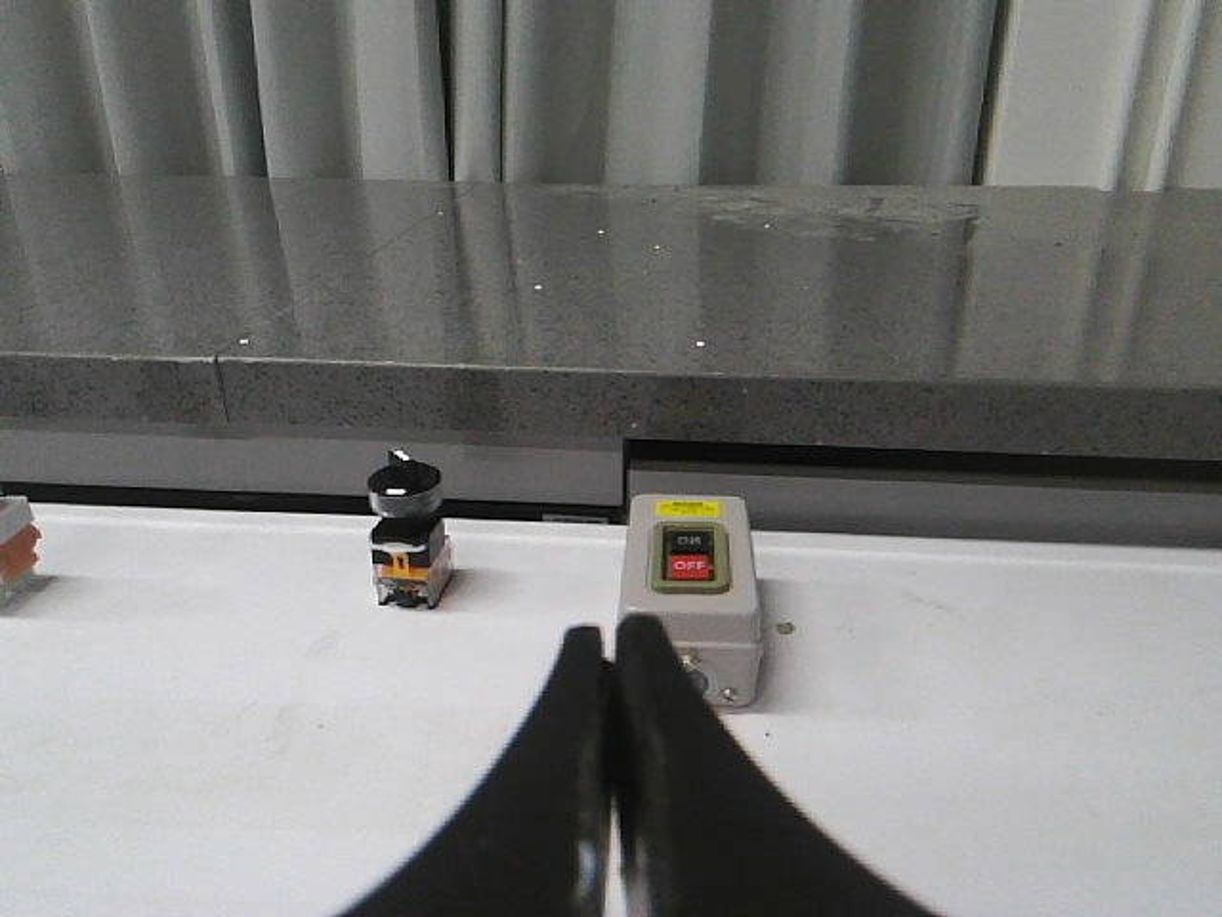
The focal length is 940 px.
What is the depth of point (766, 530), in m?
0.535
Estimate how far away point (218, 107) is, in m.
1.076
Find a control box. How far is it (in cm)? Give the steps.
Position in the image: (690, 562)
Endpoints: (621, 600), (758, 600)
Apparent span = 758 - 621 = 137 px
Real span ≈ 5.6 cm
Distance from the camera = focal length * real span / apparent span = 940 * 5.6 / 137 = 38.4 cm
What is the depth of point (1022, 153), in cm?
100.6
